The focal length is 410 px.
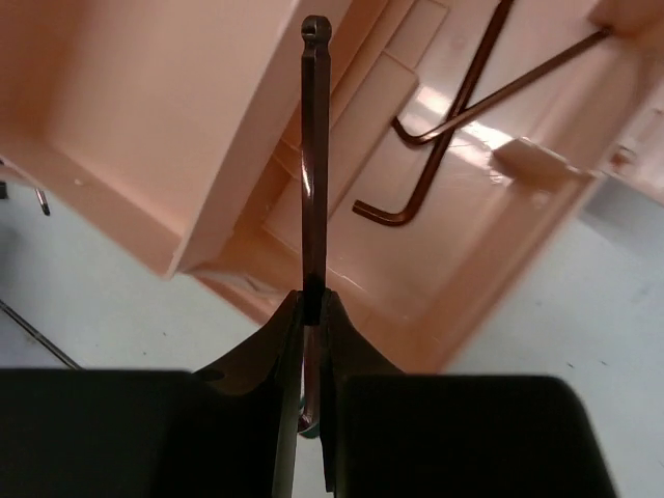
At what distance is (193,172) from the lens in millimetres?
214

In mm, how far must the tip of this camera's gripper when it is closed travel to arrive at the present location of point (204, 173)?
106

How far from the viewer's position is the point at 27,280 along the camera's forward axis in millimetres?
438

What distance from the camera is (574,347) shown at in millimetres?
296

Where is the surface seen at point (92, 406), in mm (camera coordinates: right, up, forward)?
(-19, -12, 32)

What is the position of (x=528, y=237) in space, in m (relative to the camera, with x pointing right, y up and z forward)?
(0.102, 0.009, 0.210)

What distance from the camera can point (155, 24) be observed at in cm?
20.7

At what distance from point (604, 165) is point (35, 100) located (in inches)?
11.81

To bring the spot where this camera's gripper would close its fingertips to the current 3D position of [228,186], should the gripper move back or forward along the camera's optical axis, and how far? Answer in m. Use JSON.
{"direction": "forward", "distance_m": 0.035}

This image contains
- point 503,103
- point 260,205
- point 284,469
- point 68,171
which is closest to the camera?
point 284,469

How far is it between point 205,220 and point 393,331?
182 millimetres

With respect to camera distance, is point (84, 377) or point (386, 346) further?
point (386, 346)

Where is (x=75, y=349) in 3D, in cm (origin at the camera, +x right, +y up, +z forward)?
(-27.7, -10.1, 43.4)

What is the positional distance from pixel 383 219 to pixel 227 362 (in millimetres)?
238

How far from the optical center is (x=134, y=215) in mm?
217

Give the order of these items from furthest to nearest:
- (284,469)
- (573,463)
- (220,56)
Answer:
(220,56)
(284,469)
(573,463)

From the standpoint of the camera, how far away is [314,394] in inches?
5.19

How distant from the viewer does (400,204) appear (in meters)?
0.309

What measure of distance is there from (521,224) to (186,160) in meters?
0.191

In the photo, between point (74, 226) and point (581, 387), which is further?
point (74, 226)

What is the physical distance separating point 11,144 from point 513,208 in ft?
0.992

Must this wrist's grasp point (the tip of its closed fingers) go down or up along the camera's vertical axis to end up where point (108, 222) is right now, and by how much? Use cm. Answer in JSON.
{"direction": "up", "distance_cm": 3.3}

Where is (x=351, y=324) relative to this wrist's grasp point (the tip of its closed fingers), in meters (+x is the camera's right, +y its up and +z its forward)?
(0.011, -0.002, -0.040)

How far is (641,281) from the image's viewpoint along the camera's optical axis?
27.8cm

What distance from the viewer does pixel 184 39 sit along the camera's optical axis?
0.204 metres

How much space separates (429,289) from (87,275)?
1.115ft

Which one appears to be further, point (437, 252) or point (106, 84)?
point (437, 252)
